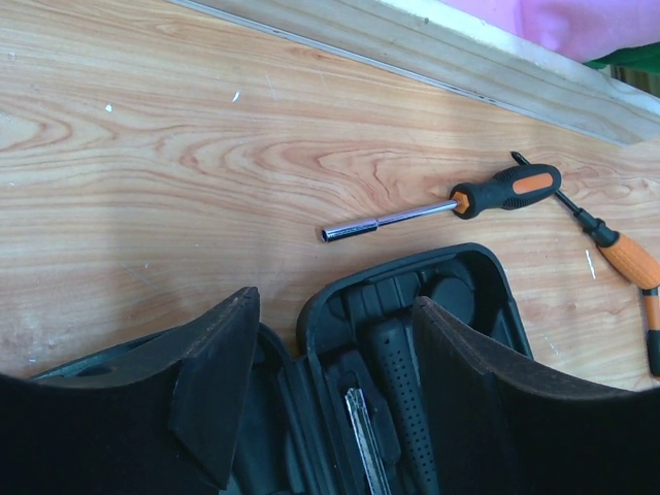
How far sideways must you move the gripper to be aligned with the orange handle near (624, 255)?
24.5cm to the right
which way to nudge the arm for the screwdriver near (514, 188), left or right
right
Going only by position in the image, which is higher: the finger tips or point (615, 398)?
the finger tips
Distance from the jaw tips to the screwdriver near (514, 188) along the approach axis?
13.2cm
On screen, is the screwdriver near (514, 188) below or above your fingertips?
above
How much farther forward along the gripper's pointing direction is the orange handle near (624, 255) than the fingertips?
14.1cm
